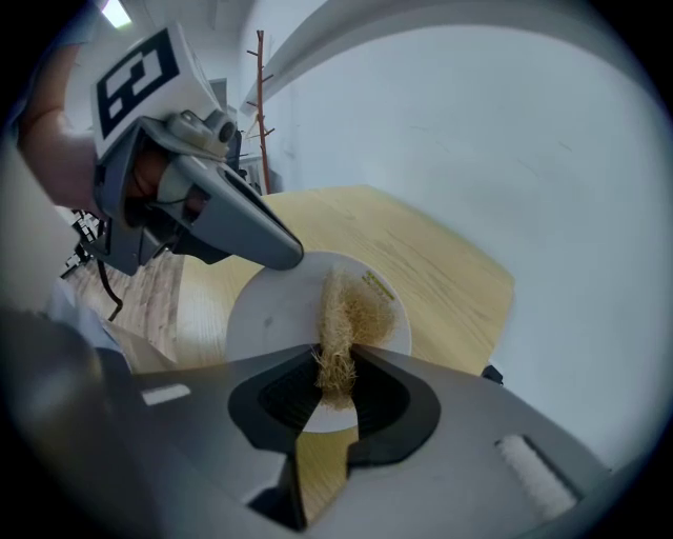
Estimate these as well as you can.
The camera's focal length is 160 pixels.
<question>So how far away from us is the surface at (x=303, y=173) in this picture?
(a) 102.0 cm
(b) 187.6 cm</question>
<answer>a</answer>
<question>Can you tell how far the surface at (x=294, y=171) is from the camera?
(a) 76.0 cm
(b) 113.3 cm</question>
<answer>b</answer>
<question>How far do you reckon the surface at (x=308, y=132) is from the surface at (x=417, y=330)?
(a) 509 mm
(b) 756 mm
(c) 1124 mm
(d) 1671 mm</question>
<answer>c</answer>
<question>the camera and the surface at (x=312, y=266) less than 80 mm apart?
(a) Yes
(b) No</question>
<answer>b</answer>
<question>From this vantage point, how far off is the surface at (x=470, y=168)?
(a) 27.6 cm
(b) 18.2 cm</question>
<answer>a</answer>
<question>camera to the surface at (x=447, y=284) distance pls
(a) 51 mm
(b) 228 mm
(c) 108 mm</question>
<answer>b</answer>
